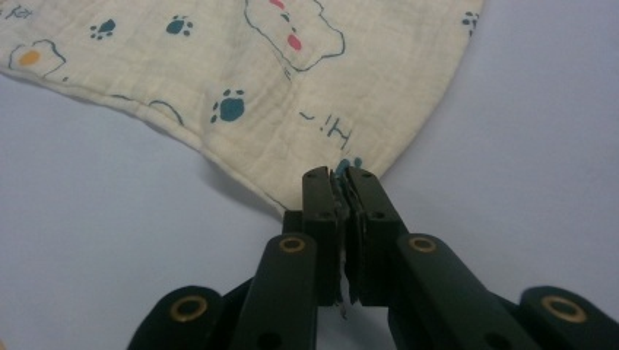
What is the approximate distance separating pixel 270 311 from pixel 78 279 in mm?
107

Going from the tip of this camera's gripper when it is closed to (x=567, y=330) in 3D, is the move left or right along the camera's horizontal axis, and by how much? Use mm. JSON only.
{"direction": "right", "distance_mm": 32}

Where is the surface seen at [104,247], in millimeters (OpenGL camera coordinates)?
(-81, -29, -124)

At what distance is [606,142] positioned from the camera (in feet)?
0.40

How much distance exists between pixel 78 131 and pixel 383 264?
155mm

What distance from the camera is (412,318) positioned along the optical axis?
62 millimetres

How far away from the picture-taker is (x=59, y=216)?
0.13 m

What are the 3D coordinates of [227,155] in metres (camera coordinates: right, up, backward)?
(-0.030, 0.007, -0.118)

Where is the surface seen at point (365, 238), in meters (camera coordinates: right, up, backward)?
(0.013, -0.015, -0.075)

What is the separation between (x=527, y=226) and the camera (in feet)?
0.38

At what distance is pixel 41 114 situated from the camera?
0.516 feet

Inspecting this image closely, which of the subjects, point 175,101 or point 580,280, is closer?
point 580,280

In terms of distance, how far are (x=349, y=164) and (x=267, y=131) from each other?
0.04 metres

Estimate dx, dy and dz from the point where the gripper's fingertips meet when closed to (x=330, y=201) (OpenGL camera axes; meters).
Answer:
(-0.003, -0.001, 0.027)

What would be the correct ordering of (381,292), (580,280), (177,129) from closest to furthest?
1. (381,292)
2. (580,280)
3. (177,129)

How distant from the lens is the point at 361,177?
96 mm

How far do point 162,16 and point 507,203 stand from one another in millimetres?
198

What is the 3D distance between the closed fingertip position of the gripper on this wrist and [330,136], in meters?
0.03

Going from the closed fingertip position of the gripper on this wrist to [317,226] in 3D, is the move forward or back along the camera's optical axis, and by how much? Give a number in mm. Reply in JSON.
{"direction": "back", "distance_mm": 36}

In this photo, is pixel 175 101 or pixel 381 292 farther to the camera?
pixel 175 101

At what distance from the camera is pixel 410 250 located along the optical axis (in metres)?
0.07

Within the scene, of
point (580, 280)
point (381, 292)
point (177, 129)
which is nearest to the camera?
point (381, 292)

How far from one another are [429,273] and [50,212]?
0.490 feet

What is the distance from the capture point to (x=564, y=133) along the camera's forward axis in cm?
12.7

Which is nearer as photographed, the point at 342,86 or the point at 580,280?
the point at 580,280

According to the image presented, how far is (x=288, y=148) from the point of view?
4.90 inches

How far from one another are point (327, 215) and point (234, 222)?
0.186 ft
